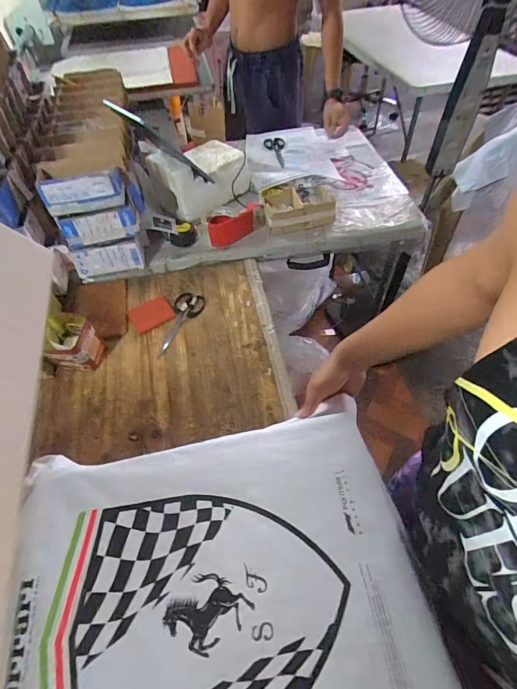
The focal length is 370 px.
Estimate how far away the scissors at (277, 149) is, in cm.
123.9
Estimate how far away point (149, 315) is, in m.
0.85
